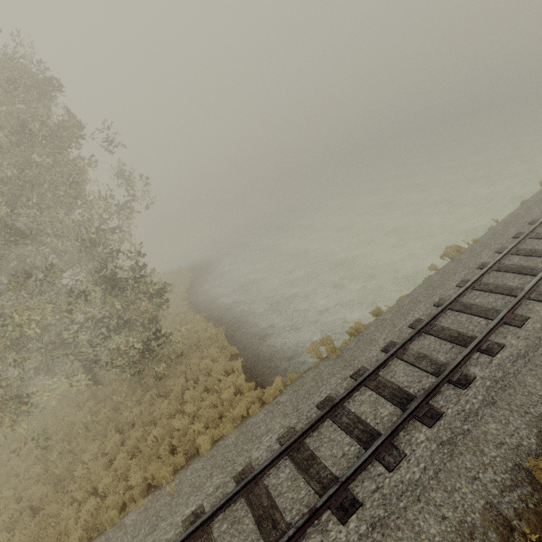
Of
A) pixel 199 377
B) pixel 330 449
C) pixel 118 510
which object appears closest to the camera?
pixel 330 449

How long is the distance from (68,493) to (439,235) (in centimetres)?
2142

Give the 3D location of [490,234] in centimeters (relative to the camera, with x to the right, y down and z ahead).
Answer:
(1035, -173, 1364)

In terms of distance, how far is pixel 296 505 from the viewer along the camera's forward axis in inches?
238

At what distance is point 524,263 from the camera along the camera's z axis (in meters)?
10.6

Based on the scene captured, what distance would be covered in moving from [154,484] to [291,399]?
180 inches

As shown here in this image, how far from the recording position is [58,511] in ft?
27.5

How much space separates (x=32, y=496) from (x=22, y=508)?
0.89 m

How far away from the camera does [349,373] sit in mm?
8821

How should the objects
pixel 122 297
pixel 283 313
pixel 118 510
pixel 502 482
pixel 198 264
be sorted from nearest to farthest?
pixel 502 482 < pixel 118 510 < pixel 122 297 < pixel 283 313 < pixel 198 264

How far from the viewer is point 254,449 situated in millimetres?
7623

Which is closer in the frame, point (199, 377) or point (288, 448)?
point (288, 448)

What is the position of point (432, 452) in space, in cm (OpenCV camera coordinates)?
(345, 388, 611)

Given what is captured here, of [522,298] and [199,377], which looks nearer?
[522,298]

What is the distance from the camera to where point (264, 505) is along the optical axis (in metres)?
6.21

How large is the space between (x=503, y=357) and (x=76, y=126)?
16.8m

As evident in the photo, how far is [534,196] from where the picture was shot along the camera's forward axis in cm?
1568

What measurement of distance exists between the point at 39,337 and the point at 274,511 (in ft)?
33.1

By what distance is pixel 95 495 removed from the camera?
29.2 ft

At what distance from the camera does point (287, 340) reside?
1283 centimetres

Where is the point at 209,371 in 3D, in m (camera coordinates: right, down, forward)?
(-2.73, 4.41, 12.42)

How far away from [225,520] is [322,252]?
57.6 ft

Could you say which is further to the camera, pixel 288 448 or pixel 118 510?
pixel 118 510
